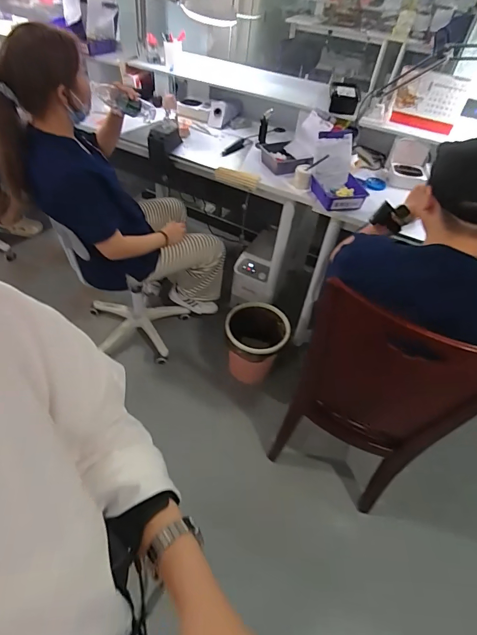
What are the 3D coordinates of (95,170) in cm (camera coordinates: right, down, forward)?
(-43.6, -45.2, 108.0)

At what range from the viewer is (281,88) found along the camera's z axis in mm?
1685

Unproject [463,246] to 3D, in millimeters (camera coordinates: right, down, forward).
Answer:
(463, -151, 786)

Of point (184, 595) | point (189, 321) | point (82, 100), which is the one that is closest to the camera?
point (184, 595)

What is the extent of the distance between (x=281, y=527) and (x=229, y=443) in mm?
352

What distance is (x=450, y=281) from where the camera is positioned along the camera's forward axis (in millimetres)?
853

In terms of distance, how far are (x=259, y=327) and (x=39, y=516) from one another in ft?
4.756

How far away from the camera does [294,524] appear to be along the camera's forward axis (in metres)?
1.332

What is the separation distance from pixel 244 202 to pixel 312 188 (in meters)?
0.299

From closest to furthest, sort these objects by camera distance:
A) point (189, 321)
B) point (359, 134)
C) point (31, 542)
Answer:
point (31, 542)
point (359, 134)
point (189, 321)

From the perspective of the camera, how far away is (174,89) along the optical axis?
1.722 meters

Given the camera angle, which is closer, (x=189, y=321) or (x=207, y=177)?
(x=207, y=177)

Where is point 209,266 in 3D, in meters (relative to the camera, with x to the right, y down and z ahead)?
(-0.121, -0.216, 1.502)

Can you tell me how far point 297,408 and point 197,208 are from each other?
5.242 feet

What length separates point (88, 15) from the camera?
168.6 centimetres

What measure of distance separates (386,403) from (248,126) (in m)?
1.378

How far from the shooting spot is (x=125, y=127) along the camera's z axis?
157.3 centimetres

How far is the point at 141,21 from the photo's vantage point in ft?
5.424

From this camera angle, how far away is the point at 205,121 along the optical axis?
1673 millimetres

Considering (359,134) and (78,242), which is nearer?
(78,242)

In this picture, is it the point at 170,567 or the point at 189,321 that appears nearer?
the point at 170,567

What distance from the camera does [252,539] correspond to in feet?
4.233

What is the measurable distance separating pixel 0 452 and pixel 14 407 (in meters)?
0.031
